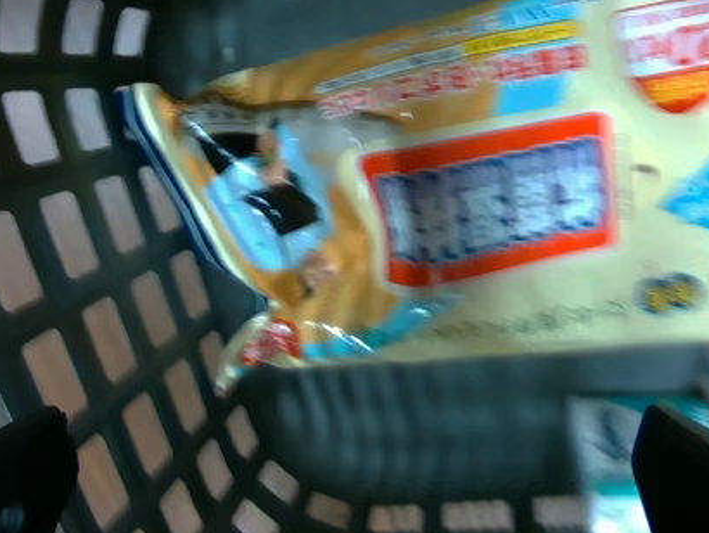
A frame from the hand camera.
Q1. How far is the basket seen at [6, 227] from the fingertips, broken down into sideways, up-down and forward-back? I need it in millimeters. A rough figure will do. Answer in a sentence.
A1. I'd say 96 mm left, 7 mm up and 69 mm forward.

